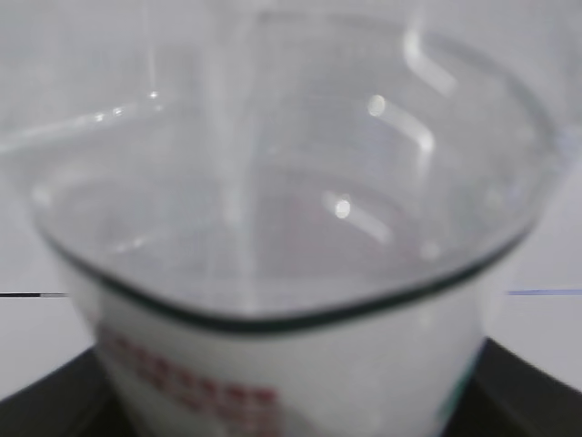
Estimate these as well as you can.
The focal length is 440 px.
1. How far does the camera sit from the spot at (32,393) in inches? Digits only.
3
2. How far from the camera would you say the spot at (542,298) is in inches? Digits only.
9
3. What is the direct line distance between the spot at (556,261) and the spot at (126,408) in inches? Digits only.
10
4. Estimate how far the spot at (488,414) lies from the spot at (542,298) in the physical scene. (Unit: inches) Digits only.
8
